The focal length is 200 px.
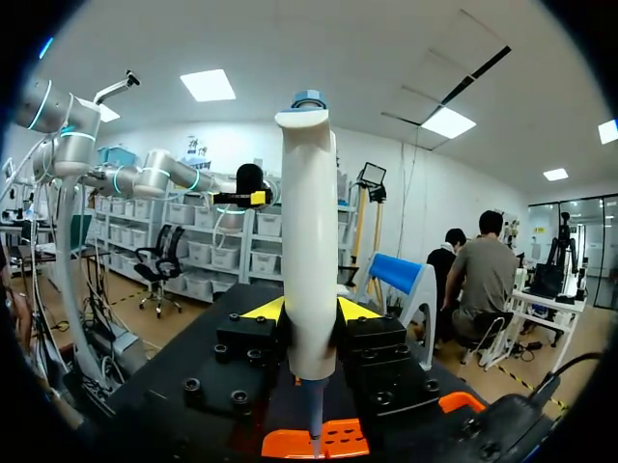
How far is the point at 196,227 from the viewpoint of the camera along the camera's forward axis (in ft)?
6.915

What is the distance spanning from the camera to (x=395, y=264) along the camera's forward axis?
1.572 ft

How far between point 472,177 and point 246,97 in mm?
4081

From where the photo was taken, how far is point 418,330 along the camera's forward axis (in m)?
1.808

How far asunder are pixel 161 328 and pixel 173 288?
82.7cm

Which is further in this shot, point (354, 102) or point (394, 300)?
point (394, 300)

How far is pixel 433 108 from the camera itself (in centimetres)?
181.8

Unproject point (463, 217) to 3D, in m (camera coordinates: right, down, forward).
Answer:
(2.693, -0.146, 2.922)

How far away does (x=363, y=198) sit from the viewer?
214.9 centimetres

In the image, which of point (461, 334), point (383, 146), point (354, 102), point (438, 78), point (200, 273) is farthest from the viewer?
point (383, 146)

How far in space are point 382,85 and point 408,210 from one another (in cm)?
184.3

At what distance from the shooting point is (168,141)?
2602 millimetres

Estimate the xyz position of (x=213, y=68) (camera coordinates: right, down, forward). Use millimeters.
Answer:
(-1064, -1690, 1496)

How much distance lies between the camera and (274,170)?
2.700m

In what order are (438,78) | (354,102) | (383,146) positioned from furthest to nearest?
(383,146) > (354,102) > (438,78)

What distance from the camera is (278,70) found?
1636 mm

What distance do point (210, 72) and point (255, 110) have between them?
0.974 m

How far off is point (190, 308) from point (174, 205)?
1.230 m

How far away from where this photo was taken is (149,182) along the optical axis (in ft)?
1.813

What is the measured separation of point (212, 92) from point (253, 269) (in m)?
2.243

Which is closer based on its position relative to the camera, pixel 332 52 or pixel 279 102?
pixel 332 52

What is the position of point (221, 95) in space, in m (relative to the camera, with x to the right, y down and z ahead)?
(-1.154, -1.647, 1.993)
